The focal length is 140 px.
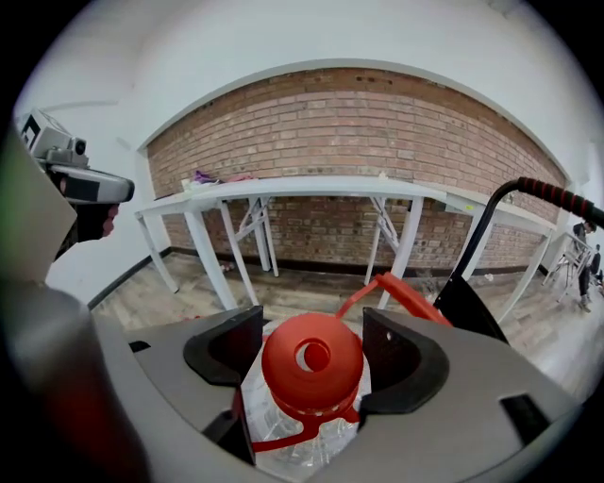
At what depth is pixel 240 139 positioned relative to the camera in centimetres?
82.5

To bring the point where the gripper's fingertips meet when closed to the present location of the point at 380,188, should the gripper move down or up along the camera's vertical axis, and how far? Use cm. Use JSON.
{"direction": "up", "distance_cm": 17.9}

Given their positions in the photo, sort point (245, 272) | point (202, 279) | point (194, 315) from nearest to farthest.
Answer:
point (245, 272), point (194, 315), point (202, 279)

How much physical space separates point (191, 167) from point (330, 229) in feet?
4.418

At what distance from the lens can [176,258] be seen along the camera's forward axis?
1.441 m

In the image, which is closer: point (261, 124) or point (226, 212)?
point (226, 212)

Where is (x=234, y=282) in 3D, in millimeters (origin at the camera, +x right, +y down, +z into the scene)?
(-629, 355, 1111)

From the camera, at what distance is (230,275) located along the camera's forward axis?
3.893 ft

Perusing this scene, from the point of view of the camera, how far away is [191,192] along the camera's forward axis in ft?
1.491

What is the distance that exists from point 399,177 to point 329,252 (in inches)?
28.13

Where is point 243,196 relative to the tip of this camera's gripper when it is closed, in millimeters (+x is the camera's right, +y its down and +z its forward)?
(-196, -193, 311)

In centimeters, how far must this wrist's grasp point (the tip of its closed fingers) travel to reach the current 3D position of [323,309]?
85.4

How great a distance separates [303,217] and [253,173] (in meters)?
0.486

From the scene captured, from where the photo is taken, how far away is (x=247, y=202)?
1044 millimetres

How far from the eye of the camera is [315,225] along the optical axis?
1.020 m

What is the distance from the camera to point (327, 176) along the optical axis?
85.5 centimetres

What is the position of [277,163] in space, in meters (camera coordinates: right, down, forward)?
(-0.202, -0.516, 0.869)

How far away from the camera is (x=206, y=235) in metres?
0.549

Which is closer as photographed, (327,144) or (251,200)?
(327,144)

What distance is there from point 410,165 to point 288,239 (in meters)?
0.995

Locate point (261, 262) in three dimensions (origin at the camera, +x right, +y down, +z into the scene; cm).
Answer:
(-41.0, 19.3, 121.8)

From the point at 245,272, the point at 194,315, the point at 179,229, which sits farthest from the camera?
the point at 179,229

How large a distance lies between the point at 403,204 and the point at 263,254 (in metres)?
1.122

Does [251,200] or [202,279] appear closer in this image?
[251,200]

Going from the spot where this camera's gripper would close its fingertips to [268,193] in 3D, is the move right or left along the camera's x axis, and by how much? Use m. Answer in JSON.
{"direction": "left", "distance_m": 0.107}

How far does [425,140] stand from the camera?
61.3cm

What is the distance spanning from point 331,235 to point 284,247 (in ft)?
1.319
